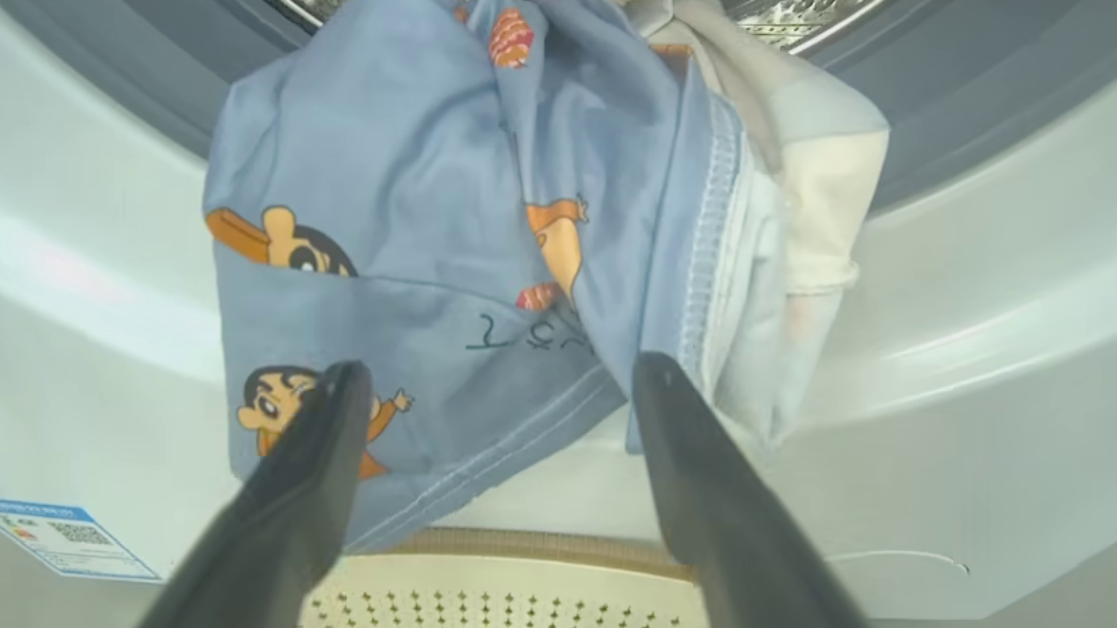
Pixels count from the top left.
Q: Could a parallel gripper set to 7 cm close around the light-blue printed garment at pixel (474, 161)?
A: nope
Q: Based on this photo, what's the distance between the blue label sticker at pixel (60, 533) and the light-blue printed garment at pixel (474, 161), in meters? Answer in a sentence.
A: The direct distance between the blue label sticker at pixel (60, 533) and the light-blue printed garment at pixel (474, 161) works out to 0.349 m.
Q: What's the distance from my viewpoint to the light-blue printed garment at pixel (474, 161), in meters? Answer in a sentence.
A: The range from the camera to the light-blue printed garment at pixel (474, 161) is 0.164 m.
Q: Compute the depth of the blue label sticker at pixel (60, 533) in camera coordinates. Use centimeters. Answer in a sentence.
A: From where the picture was taken, the blue label sticker at pixel (60, 533) is about 35.1 cm away.
